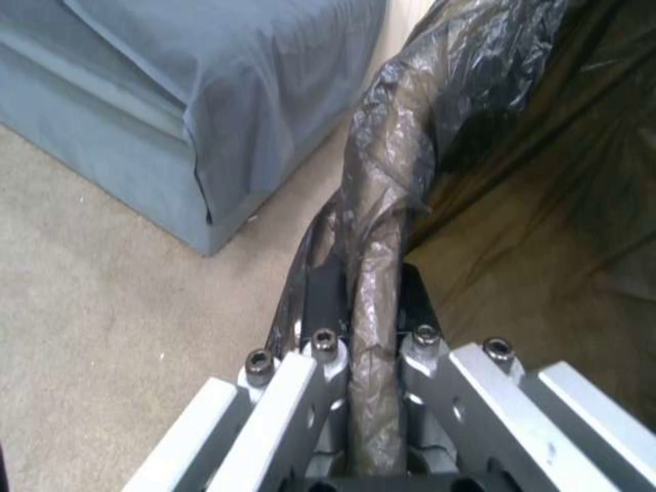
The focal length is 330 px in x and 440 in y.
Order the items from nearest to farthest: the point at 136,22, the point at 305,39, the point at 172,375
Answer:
1. the point at 136,22
2. the point at 172,375
3. the point at 305,39

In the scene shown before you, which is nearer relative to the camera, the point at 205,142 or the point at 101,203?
the point at 205,142

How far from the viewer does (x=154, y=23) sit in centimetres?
39.2

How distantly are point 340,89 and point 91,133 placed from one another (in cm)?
48.4

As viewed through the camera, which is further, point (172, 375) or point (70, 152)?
point (70, 152)

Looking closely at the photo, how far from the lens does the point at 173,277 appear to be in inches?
22.23

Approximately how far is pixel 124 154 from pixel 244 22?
27.4 centimetres

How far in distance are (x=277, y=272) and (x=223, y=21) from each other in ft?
1.044

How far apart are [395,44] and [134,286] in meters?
0.901

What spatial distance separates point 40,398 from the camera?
1.380 ft

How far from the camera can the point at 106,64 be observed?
1.406ft

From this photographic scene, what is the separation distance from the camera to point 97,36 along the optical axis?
413 mm

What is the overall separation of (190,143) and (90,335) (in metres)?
0.275

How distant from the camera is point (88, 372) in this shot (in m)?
0.450

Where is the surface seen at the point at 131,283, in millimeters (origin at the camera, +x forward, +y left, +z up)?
(541, 319, -43)

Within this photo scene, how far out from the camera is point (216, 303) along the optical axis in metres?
0.553

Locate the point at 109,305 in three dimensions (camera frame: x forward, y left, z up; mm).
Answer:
(512, 336, -66)

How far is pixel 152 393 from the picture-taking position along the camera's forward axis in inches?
17.75

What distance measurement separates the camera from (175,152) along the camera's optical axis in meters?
0.492

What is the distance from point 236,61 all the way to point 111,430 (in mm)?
379

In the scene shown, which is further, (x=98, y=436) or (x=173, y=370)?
(x=173, y=370)

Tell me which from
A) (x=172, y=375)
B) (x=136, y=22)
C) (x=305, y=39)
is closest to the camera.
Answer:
(x=136, y=22)

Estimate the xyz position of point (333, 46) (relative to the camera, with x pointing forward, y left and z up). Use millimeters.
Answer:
(654, -13, 299)
